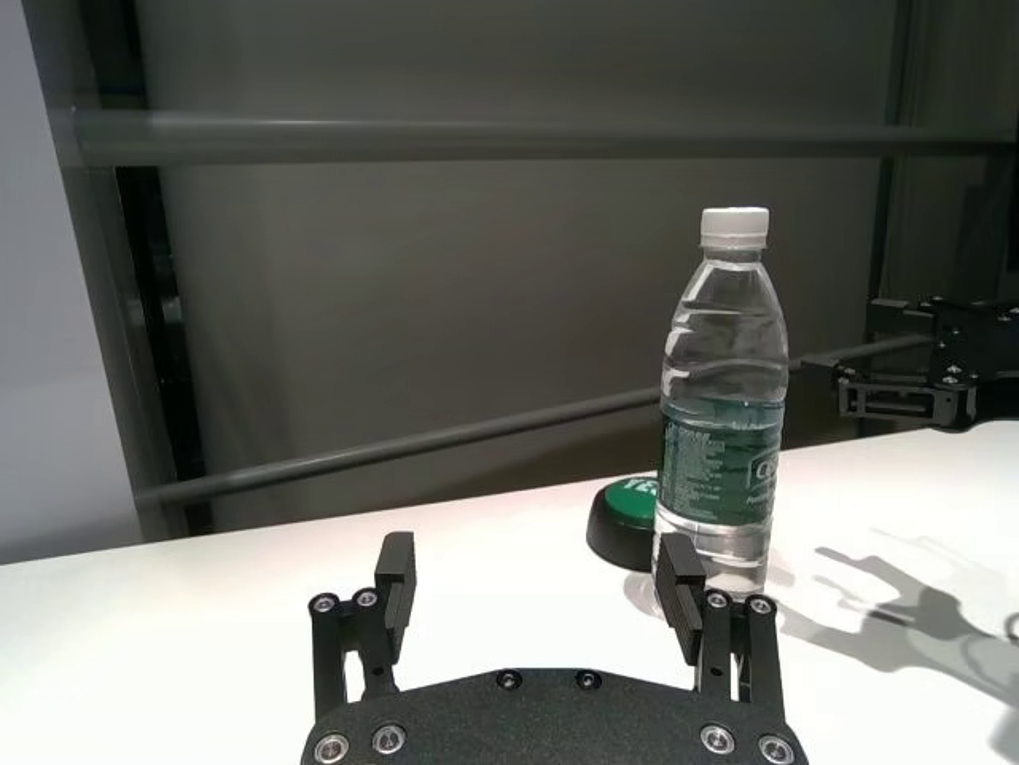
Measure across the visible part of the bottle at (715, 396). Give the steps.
Actual size ≈ 6.0 cm
Edge pixels: (661, 391), (784, 404)
Apparent size = √((784 − 661)² + (404 − 391)²) = 124 px
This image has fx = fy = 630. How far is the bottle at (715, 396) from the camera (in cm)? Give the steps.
Depth = focal length × actual size / apparent size = 630 × 6.0 / 124 = 30.5 cm
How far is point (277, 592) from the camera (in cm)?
39.3
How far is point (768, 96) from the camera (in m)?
1.07
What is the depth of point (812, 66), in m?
1.09
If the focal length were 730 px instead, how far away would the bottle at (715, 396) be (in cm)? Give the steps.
Depth = focal length × actual size / apparent size = 730 × 6.0 / 124 = 35.3 cm
